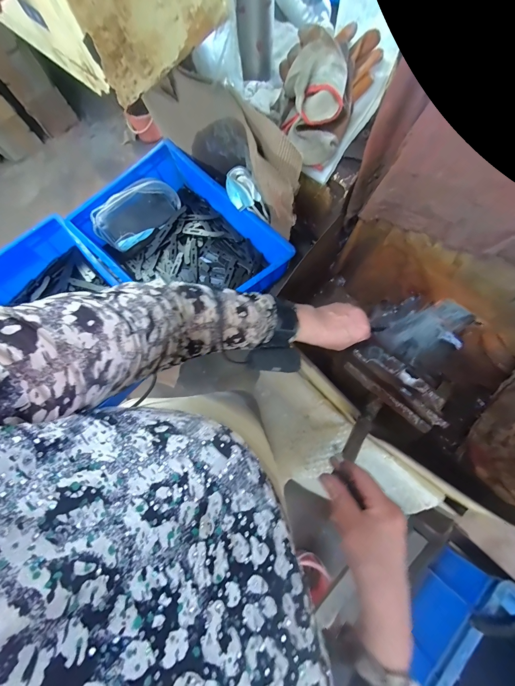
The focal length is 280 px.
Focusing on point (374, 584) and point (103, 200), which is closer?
point (374, 584)

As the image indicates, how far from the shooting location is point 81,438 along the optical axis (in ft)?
0.51

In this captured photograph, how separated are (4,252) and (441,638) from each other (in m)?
1.06

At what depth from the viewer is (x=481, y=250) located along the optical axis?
0.35 m

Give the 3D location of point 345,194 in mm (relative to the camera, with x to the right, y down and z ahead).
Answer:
(147, -249, 471)

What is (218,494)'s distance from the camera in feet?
0.58

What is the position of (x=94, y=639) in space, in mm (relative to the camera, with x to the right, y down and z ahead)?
(-68, 123, 117)

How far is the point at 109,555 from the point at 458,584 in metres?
0.61

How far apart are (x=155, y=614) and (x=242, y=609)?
0.173 feet

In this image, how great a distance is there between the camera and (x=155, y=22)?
30.0cm

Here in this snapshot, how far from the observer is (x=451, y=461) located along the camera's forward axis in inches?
21.44

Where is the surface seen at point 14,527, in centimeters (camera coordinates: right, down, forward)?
(-9.9, 7.5, 11.4)

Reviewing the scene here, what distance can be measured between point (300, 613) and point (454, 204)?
1.439 feet

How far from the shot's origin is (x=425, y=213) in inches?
14.66

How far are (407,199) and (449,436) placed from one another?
1.547 feet

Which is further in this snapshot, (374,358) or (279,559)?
(374,358)

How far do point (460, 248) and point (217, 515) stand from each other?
41.4 centimetres

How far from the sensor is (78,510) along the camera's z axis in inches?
5.26

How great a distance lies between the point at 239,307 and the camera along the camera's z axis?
0.32 m

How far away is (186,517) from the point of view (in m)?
0.16

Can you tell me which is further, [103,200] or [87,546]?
[103,200]

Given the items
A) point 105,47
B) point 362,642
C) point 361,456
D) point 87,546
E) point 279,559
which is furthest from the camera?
point 361,456

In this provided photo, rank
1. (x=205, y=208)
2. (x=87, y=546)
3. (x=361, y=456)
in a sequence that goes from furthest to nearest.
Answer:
(x=205, y=208), (x=361, y=456), (x=87, y=546)
